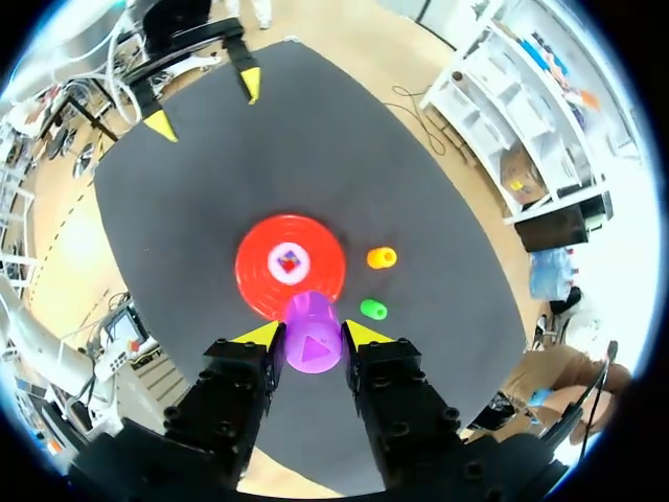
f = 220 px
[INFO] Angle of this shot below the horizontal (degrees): 78°
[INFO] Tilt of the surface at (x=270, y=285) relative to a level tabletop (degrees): 2°
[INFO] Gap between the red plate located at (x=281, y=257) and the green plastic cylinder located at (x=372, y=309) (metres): 0.045 meters
